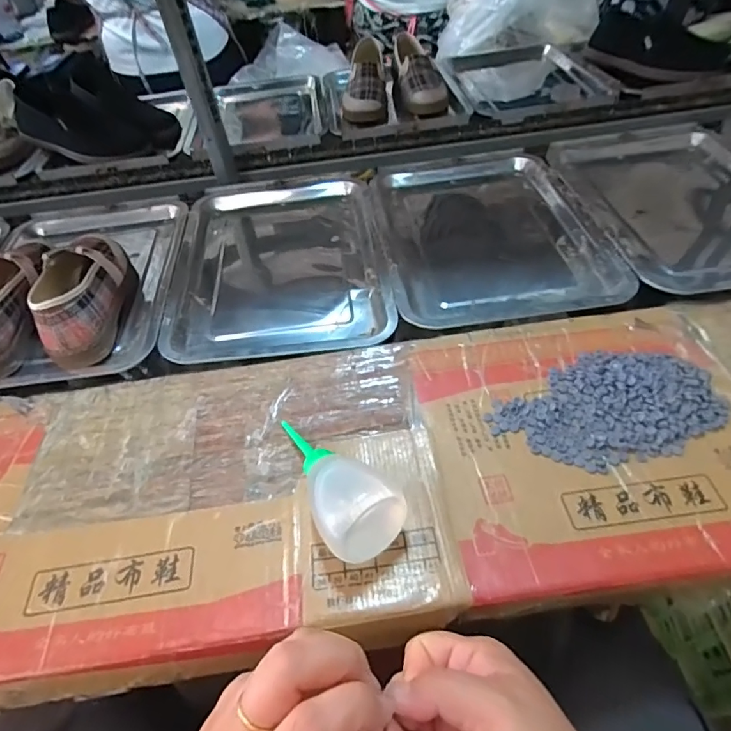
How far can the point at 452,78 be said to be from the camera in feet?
3.644

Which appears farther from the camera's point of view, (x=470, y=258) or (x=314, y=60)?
(x=314, y=60)

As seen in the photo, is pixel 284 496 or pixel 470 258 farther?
pixel 470 258

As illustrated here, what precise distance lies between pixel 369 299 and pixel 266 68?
1.331 m

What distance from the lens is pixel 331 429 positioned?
0.449 meters

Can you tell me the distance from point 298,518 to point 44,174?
897 mm

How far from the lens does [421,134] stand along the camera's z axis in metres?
0.891

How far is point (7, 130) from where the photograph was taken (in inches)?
38.29

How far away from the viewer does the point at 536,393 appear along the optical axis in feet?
1.487

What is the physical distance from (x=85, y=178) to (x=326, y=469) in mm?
826

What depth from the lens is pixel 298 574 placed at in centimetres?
36.1

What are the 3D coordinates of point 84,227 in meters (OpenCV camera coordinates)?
(-0.439, -0.215, 0.745)

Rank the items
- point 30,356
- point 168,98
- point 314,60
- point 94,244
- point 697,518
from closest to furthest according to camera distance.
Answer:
point 697,518, point 30,356, point 94,244, point 168,98, point 314,60

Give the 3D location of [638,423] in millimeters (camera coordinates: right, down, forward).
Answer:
(241, 51, 420)

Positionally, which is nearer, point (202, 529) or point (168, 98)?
point (202, 529)

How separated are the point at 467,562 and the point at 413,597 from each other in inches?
1.87

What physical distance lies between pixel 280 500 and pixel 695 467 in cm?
35.0

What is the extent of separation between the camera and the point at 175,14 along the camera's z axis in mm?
638

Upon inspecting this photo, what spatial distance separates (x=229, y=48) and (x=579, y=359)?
1601mm

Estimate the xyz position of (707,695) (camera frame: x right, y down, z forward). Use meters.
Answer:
(0.459, 0.443, 0.639)

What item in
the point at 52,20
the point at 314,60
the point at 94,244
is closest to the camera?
the point at 94,244

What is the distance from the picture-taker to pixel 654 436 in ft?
1.352

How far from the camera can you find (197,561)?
374mm
